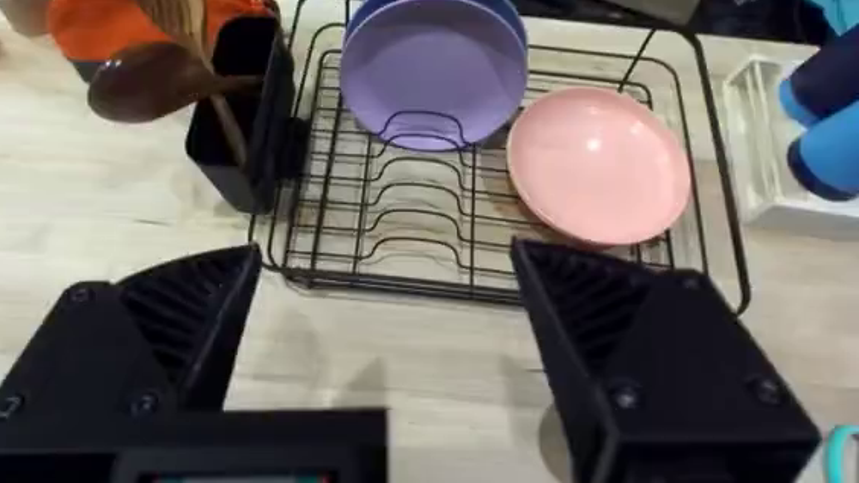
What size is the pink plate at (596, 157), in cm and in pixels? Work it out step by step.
Real size ≈ 17.2 cm
Edge pixels: (533, 103), (661, 231)
Size in the image = sqrt((661 - 533)^2 + (231 - 103)^2) = 181 px
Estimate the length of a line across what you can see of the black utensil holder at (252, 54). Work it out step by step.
Real size ≈ 16.0 cm
Edge pixels: (228, 201), (279, 27)
Size in the image = sqrt((279 - 228)^2 + (201 - 27)^2) = 181 px
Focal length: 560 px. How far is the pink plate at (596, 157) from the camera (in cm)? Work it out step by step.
Distance from the camera = focal length * real size / size in the image = 560 * 17.2 / 181 = 53.2 cm
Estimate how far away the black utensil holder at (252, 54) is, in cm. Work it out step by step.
Distance from the camera = focal length * real size / size in the image = 560 * 16.0 / 181 = 49.5 cm
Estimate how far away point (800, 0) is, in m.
1.836
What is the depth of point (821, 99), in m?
0.539
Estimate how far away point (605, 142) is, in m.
0.573
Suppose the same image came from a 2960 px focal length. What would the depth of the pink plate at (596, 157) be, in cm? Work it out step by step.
Distance from the camera = focal length * real size / size in the image = 2960 * 17.2 / 181 = 281.3 cm
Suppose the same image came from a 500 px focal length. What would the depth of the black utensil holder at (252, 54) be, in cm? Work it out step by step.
Distance from the camera = focal length * real size / size in the image = 500 * 16.0 / 181 = 44.2 cm
